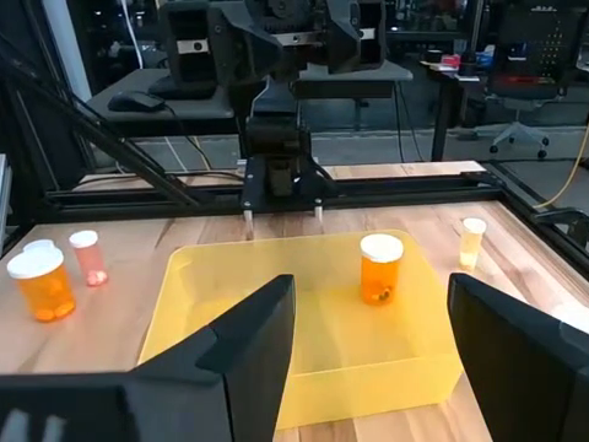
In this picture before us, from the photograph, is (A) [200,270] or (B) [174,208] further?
(B) [174,208]

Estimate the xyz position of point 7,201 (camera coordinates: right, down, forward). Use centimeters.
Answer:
(-36.7, -2.4, 55.2)

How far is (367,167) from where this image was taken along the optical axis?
0.73 m

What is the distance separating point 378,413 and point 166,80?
3.292 feet

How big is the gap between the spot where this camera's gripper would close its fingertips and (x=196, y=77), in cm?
27.8

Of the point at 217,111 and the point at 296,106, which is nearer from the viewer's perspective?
the point at 296,106

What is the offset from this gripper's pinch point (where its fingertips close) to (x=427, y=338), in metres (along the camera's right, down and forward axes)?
(0.103, 0.092, 0.256)

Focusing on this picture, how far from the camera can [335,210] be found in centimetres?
60.6

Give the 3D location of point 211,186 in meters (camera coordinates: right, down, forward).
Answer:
(-0.129, -0.056, 0.650)

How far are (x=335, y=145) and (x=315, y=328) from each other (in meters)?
2.91

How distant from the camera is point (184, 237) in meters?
0.56

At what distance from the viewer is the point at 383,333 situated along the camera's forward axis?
38.5 centimetres

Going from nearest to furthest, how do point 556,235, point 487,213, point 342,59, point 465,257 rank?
point 342,59, point 465,257, point 556,235, point 487,213

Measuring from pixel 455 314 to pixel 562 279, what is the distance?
17.58 inches

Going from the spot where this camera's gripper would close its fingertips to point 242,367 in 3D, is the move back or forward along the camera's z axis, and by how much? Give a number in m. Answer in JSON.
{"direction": "back", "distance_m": 0.042}

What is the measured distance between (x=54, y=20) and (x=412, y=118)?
268.4 cm

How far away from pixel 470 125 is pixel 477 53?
1277 mm

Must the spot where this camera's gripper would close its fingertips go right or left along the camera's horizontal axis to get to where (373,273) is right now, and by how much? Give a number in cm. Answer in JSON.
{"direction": "right", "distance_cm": 5.9}

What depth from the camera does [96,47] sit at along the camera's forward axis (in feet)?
10.57

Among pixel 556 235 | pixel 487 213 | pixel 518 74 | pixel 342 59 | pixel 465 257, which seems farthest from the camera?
pixel 518 74

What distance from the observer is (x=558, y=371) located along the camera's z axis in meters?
0.06

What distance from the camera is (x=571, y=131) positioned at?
10.139ft

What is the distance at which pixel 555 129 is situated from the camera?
315.1 centimetres

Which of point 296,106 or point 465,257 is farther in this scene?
point 296,106

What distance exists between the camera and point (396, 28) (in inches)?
122.50

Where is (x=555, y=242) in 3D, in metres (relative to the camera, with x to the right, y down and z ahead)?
(0.351, 0.029, 0.496)

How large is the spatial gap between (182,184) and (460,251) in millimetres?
402
